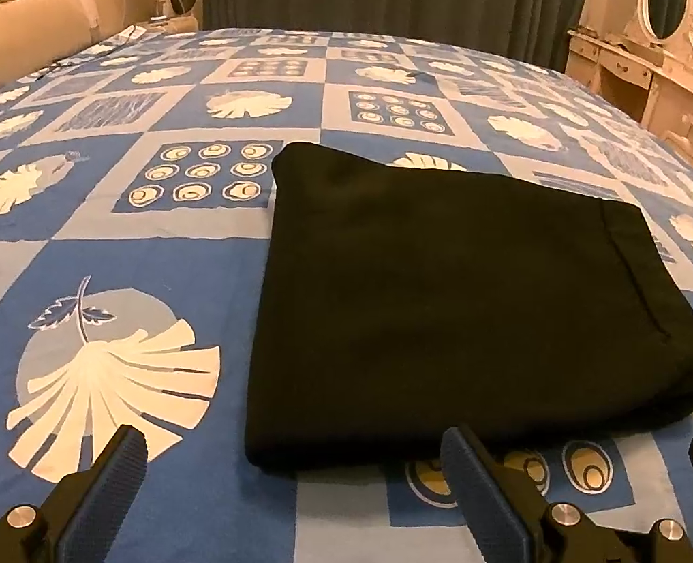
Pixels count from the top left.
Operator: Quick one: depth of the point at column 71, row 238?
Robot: Around 30 cm
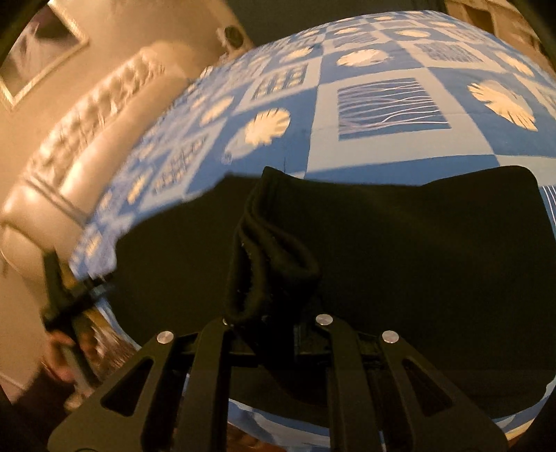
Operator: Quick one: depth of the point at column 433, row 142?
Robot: Around 18 cm
